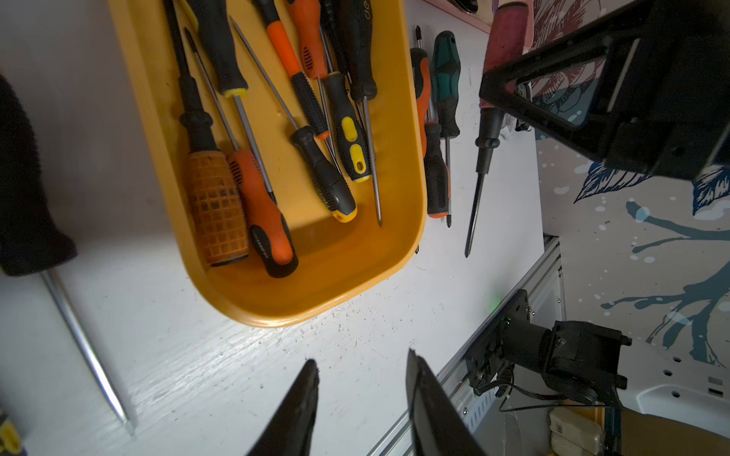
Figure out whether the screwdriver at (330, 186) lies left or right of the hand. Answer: Left, judging by the image.
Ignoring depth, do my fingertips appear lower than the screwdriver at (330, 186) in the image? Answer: Yes.
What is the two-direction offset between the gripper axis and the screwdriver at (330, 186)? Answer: You'd move 1.0 inches to the left and 0.9 inches up.
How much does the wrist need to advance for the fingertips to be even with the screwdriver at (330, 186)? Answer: About 5.0 inches.
